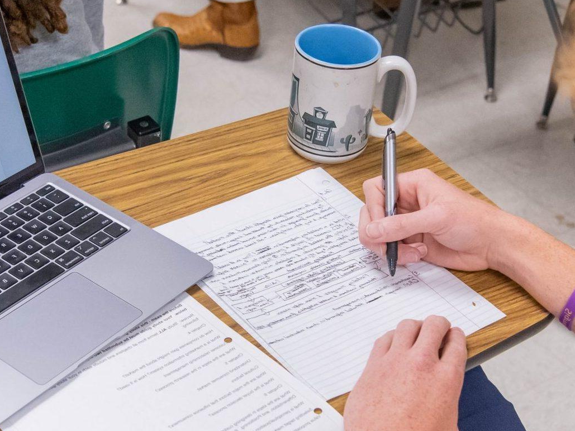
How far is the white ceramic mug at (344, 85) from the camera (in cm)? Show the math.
Edges: (339, 23), (339, 163)
Actual size ≈ 15.6 cm
Size in pixels = 163 − 23 = 140 px
Focal length ≈ 850 px
Depth = focal length × actual size / size in pixels = 850 × 15.6 / 140 = 94.7 cm
